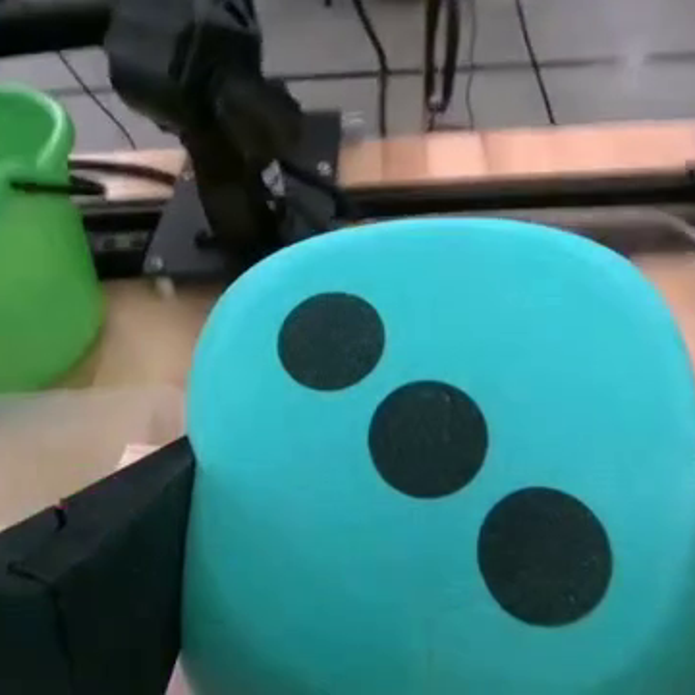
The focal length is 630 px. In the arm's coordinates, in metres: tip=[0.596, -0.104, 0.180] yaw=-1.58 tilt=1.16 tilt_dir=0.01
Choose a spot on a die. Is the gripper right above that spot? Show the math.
Die: at (456, 522)
Where the gripper would land: (436, 456)
Offset right in the image ≈ 0.000 m
Offset up in the image ≈ -0.022 m
Image right, in the arm's axes = (cos(yaw), sin(yaw)) = (cos(-1.58), sin(-1.58)) = (-0.009, -1.000)
Image up, in the arm's axes = (-sin(yaw), cos(yaw)) = (1.000, -0.009)
Move = offset right · image right + offset up · image up = 0.000 · (-0.009, -1.000) + (-0.022) · (1.000, -0.009) = (-0.022, 0.000) m
Target = tip + move = (0.596, -0.104) + (-0.022, 0.000) = (0.574, -0.104) m
Length of the move = √((-0.022)² + 0.000²) = 0.022 m
Lined up (within 0.02 m)? 0.022 ≥ 0.02, so no
